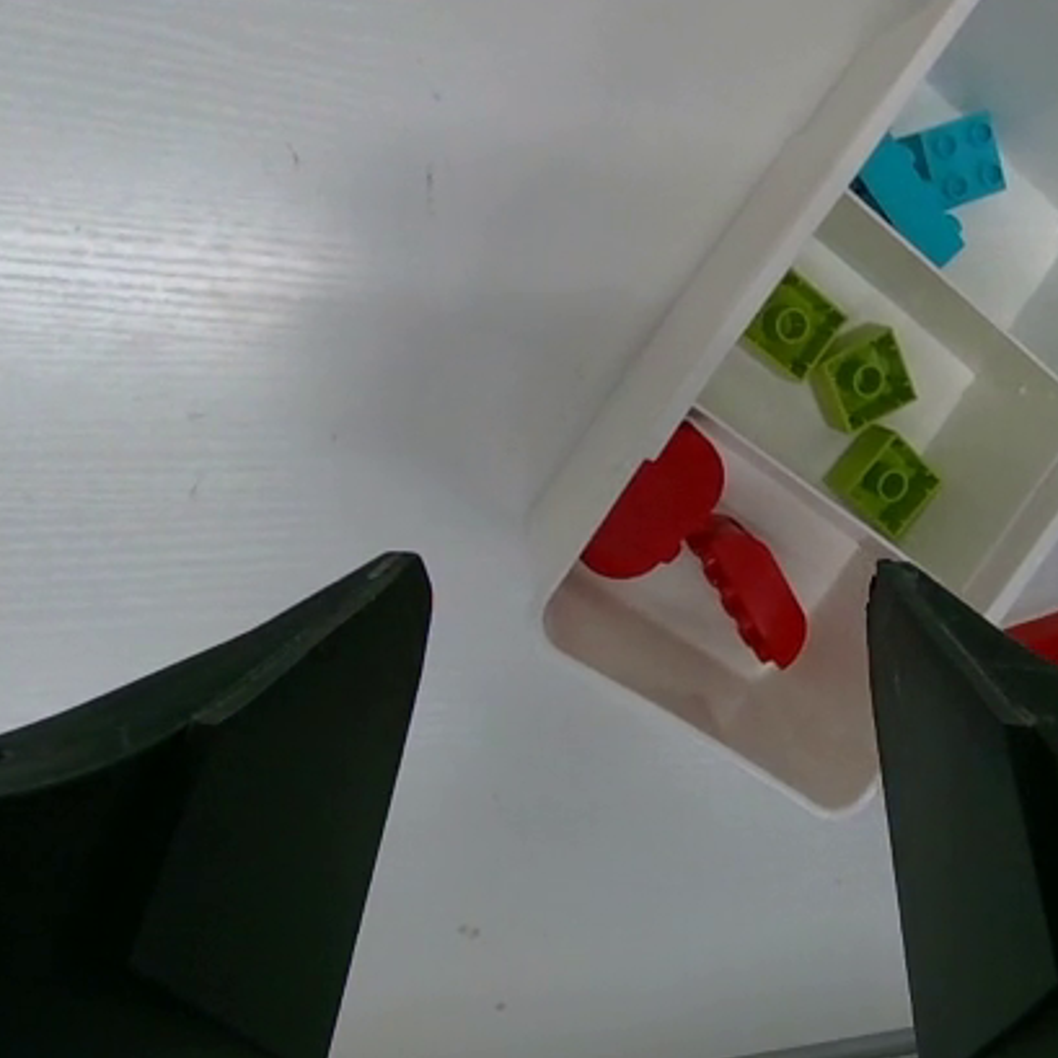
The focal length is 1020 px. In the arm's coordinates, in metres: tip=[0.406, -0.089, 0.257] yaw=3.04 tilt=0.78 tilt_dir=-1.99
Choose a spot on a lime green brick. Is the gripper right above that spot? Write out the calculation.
Lime green brick: pixel (860, 381)
Spot straight below the gripper: (464, 418)
Offset right in the picture ~ 0.153 m
Offset up in the picture ~ 0.014 m
Picture right, in the arm's axes = (cos(yaw), sin(yaw)) = (cos(3.04), sin(3.04)) = (-0.995, 0.101)
Picture up, in the arm's axes = (-sin(yaw), cos(yaw)) = (-0.101, -0.995)
Move = offset right * picture right + offset up * picture up = 0.153 * (-0.995, 0.101) + 0.014 * (-0.101, -0.995) = (-0.154, 0.002) m
New position = tip + move = (0.406, -0.089) + (-0.154, 0.002) = (0.252, -0.087) m
Length of the move = sqrt((-0.154)**2 + 0.002**2) = 0.154 m
Lined up (within 0.02 m)? 0.154 >= 0.02, so no
